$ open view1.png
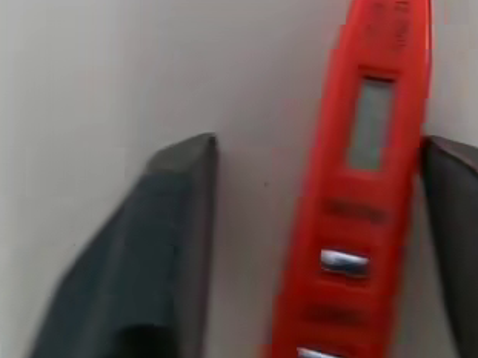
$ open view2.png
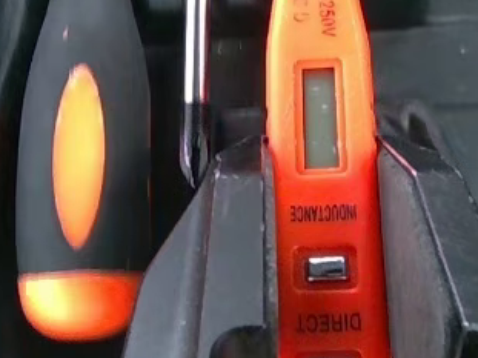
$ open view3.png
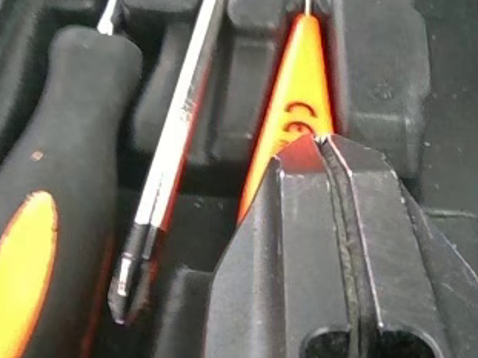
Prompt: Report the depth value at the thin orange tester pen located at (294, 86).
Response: 115 mm

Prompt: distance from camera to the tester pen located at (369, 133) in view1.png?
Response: 92 mm

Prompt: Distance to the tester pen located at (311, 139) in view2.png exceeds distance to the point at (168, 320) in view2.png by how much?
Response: 27 mm

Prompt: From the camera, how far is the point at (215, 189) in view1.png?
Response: 100 mm

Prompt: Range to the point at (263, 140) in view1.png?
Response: 103 mm

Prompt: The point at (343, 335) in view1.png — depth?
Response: 86 mm

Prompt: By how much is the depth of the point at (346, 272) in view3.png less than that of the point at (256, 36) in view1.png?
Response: 45 mm

